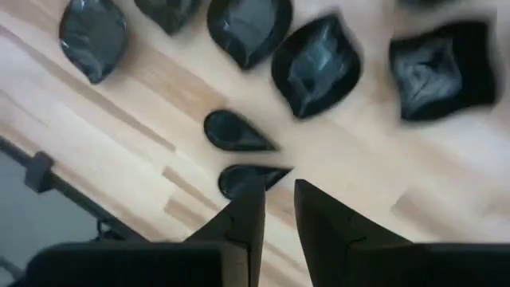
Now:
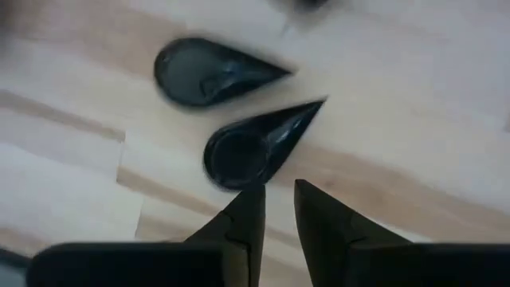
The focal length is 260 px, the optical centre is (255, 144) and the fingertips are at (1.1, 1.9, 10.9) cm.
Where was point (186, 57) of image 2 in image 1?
[223, 120]
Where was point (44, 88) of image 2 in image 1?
[135, 108]
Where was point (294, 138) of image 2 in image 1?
[272, 183]
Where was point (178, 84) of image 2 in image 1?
[214, 133]
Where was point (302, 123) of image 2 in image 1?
[278, 176]
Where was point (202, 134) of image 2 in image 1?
[221, 164]
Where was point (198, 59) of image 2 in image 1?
[229, 124]
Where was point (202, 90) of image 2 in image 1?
[226, 140]
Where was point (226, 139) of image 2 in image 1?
[234, 170]
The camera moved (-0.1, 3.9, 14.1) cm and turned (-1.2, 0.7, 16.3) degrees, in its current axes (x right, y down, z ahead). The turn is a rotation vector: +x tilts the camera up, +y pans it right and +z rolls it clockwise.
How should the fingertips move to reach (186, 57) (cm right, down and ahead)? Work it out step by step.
Match in image 1: (223, 120)
Lens distortion: small
Without the rotation = (223, 120) rotated by (1.2, -0.7, -16.3) degrees = (214, 125)
Shift in y = 125 − 57 = 68 px
Pixels from centre = 125 − 144 = -19 px
Depth = (focal length × move down − pixels from centre × move ahead) / shift = (260 × 3.9 − (-19) × 14.1) / 68 = (1014 − (-267.9)) / 68 = 1281.9 / 68 = 18.9 cm
Right of the camera = (x − centre x) × depth / focal length = (186 − 255) × 18.9 / 260 = -5.0 cm
Down from the camera = (y − centre y) × depth / focal length = (57 − 144) × 18.9 / 260 = -6.3 cm
From the fingertips = (right, down, depth) − fingertips = (-5.0, -6.3, 18.9) − (1.1, 1.9, 10.9) = (-6.1, -8.2, 8.0) cm
Between the fingers? no
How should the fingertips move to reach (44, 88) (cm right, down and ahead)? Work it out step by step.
Match in image 1: (135, 108)
Lens distortion: small
Without the rotation = (135, 108) rotated by (1.2, -0.7, -16.3) degrees = (125, 138)
Shift in x = 125 − 44 = 81 px
Pixels from centre = 125 − 255 = -130 px
Depth = (focal length × move right − pixels from centre × move ahead) / shift = (260 × (-0.1) − (-130) × 14.1) / 81 = (-26 − (-1833)) / 81 = 1807 / 81 = 22.3 cm
Right of the camera ≈ -18.4 cm
Down from the camera ≈ -4.8 cm
From the fingertips = (right, down, depth) − fingertips = (-18.4, -4.8, 22.3) − (1.1, 1.9, 10.9) = (-19.5, -6.7, 11.4) cm
Between the fingers? no
